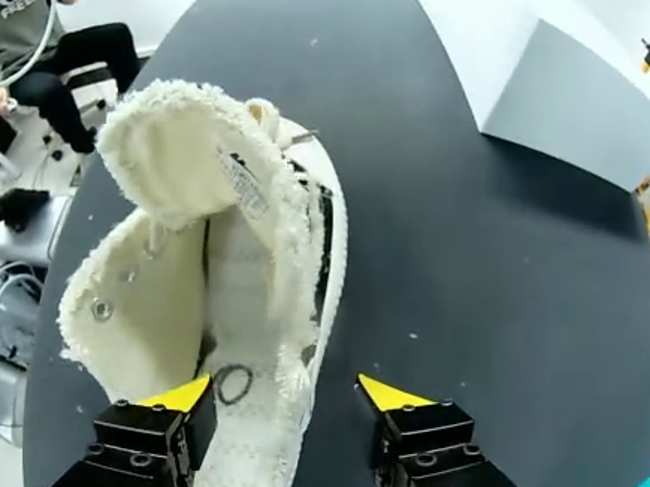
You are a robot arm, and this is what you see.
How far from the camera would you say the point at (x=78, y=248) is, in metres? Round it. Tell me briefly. Relative to the camera, the point at (x=78, y=248) sits at a depth of 0.20 metres.
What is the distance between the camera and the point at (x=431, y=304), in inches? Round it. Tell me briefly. The point at (x=431, y=304) is at a depth of 8 inches.
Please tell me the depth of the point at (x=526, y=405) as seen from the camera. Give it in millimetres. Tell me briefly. The point at (x=526, y=405) lies at roughly 175 millimetres from the camera.
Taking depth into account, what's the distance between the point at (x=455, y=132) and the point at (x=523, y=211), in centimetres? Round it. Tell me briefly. The estimated distance from the point at (x=523, y=211) to the point at (x=455, y=132) is 10 centimetres.
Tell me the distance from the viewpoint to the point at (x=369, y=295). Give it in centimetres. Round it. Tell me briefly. Relative to the camera, the point at (x=369, y=295) sits at a depth of 20 centimetres.
